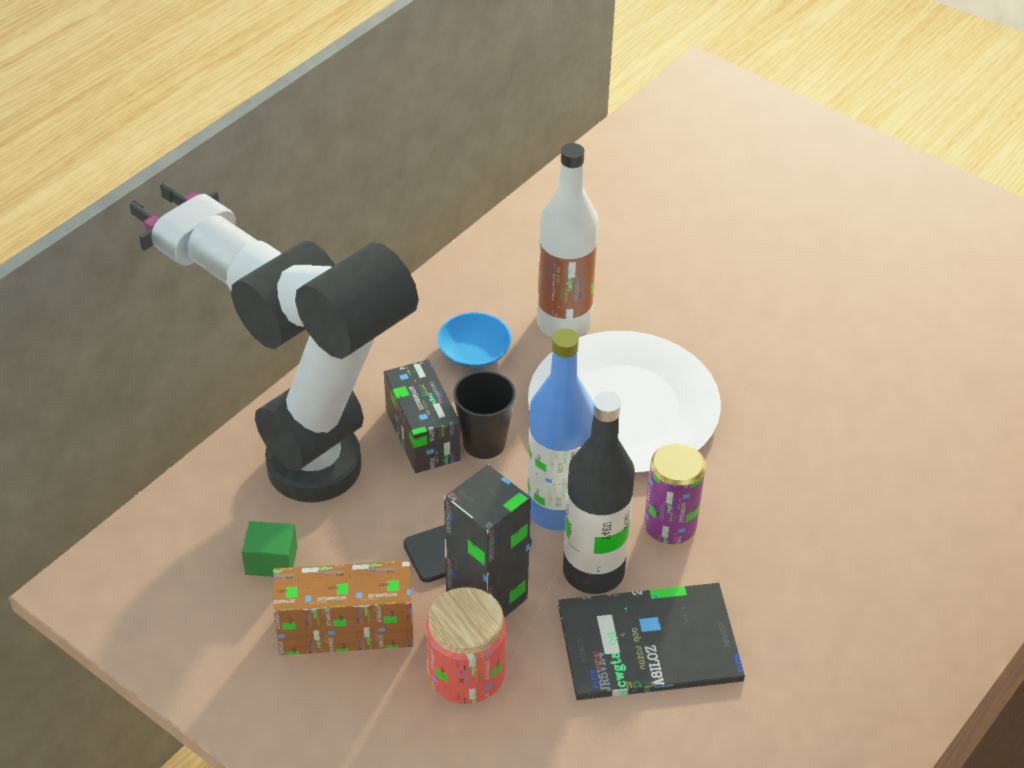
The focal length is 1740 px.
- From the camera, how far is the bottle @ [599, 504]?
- 1.97 m from the camera.
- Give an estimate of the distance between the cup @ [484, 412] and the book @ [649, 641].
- Roughly 0.40 m in a straight line.
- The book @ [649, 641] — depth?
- 2.03 m.
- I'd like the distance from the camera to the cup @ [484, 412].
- Close to 2.26 m.
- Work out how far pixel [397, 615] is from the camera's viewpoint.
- Somewhere near 1.99 m.
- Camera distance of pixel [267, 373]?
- It's roughly 2.62 m from the lens.
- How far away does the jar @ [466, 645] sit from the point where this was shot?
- About 1.91 m.
